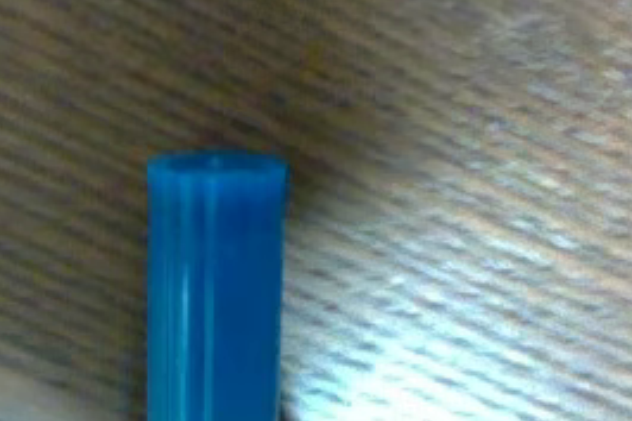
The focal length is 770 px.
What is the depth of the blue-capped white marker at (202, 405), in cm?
8.4
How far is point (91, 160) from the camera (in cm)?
8.7
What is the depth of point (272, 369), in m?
0.083
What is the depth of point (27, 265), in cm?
9.0
